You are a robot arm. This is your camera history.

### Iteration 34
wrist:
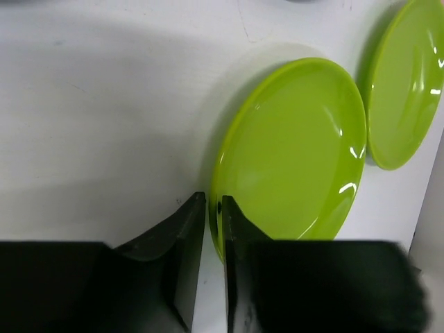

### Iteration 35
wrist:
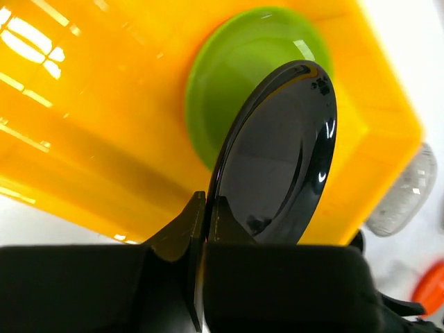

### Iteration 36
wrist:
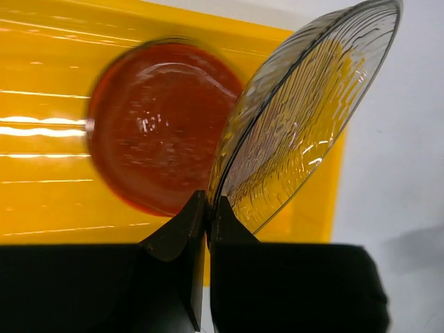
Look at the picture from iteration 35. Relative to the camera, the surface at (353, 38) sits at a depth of 224 mm.
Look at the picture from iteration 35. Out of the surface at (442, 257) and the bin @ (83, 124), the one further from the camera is the surface at (442, 257).
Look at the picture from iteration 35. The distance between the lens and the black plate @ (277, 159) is 189 mm.
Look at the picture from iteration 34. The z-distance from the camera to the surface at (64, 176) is 108 mm.
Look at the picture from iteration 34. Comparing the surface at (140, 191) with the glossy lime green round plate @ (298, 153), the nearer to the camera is the surface at (140, 191).
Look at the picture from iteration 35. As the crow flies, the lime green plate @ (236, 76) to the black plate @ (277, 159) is 89 mm.
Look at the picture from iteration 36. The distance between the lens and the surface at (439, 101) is 428 mm.
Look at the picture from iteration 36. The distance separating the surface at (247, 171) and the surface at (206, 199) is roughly 49 mm.
